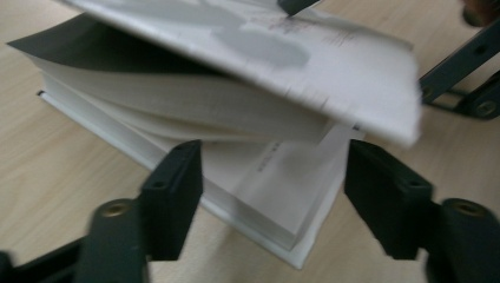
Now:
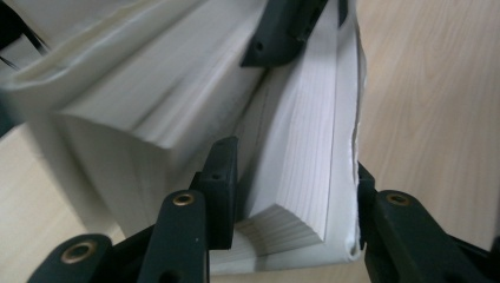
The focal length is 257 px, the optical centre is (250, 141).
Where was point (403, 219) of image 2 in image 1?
on the gripper
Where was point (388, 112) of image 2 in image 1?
[438, 42]
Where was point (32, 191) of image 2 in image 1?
out of view
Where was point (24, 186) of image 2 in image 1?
out of view
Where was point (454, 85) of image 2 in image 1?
out of view
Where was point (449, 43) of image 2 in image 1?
out of view
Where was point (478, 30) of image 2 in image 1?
out of view
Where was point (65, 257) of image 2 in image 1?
on the gripper
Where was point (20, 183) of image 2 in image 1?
out of view
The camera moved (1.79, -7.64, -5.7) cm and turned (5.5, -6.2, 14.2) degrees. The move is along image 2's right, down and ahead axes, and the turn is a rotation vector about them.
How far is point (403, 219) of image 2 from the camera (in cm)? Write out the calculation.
In image 1: it moves with the camera, so can't triangulate
Estimated depth ≈ 5.9 cm
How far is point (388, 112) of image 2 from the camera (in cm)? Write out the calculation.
In image 1: (438, 42)
Lens distortion: small
Corrected for the turn = (438, 42) rotated by (-5.5, 6.2, -14.2) degrees = (445, 15)
Parallax in y = 15 − 112 = -97 px
Pixels from centre = 15 − 141 = -126 px
Depth = (focal length × move down − pixels from centre × move ahead) / parallax = (257 × (-7.64) − (-126) × (-5.7)) / (-97) = (-1963.48 − 718.2) / (-97) = -2681.68 / (-97) = 27.6 cm
